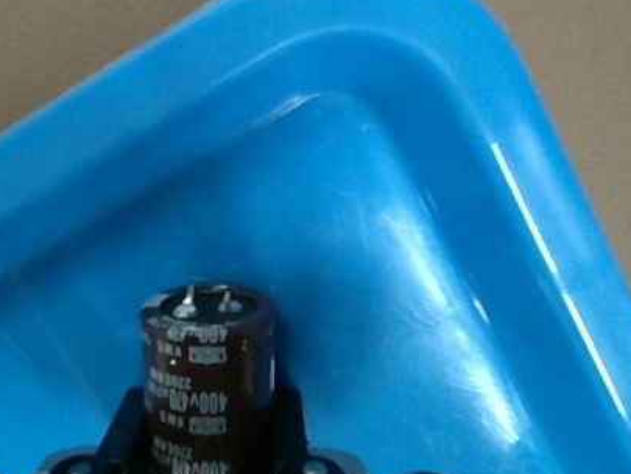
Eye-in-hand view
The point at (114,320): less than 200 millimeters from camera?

Yep.

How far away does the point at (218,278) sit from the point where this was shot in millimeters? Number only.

147

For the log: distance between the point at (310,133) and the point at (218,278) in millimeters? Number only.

41

